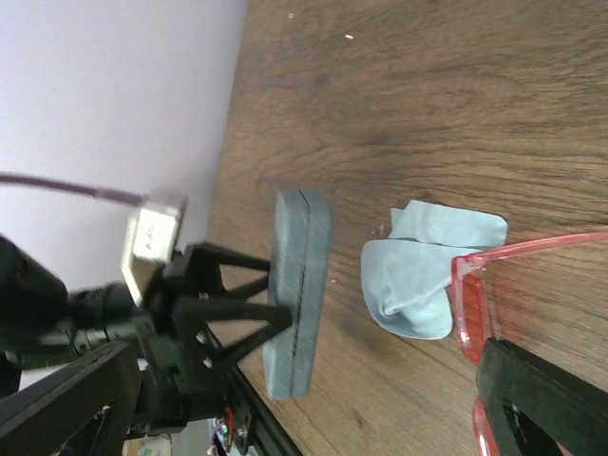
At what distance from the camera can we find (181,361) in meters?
0.24

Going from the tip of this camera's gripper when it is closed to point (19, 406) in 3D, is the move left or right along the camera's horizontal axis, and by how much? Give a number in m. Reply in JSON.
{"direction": "left", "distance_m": 0.049}

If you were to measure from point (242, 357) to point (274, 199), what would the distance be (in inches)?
11.84

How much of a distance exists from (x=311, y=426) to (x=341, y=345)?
103mm

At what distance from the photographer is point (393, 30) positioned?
358mm

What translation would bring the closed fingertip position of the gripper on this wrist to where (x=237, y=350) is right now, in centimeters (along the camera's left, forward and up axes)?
(4.8, 16.7, -5.2)

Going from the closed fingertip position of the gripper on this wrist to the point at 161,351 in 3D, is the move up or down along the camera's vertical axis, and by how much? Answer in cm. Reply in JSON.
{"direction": "down", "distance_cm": 4.8}

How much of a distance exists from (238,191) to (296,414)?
1.233 feet

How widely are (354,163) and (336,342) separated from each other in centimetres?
18.4

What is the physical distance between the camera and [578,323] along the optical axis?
7.96 inches

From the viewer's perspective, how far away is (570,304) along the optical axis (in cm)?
20.6

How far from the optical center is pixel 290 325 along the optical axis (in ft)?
0.88

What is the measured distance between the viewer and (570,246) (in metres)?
0.21

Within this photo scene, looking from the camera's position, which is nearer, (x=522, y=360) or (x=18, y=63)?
(x=522, y=360)

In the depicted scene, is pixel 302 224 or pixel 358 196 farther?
pixel 358 196

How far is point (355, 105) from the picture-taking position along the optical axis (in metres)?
0.40

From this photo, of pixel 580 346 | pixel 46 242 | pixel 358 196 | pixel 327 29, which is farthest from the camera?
pixel 46 242

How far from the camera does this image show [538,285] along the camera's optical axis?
0.22 m

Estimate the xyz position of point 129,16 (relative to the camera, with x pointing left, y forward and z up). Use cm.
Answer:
(32.2, 68.5, 39.5)

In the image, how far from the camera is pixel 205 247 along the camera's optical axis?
0.32 m

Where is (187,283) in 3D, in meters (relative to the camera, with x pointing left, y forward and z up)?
(0.084, 0.271, -0.041)

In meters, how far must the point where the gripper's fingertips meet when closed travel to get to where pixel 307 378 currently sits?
0.21

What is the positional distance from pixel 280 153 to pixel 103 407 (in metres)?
0.47

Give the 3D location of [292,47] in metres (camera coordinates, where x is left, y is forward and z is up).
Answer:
(0.015, 0.541, 0.264)

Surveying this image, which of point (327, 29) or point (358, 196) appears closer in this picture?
point (358, 196)

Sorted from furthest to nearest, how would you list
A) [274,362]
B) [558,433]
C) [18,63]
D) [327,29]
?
[18,63] → [327,29] → [274,362] → [558,433]

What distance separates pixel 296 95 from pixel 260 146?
115 millimetres
